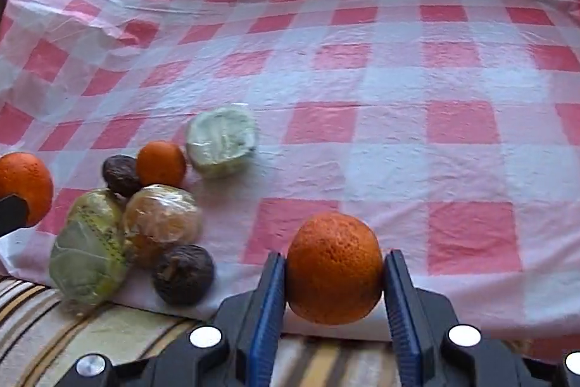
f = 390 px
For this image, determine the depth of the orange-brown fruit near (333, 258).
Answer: approximately 11.3 centimetres
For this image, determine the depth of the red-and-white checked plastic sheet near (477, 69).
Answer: approximately 35.1 centimetres
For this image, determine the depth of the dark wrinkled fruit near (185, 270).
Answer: approximately 21.3 centimetres
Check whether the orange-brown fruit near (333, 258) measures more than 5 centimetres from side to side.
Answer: no
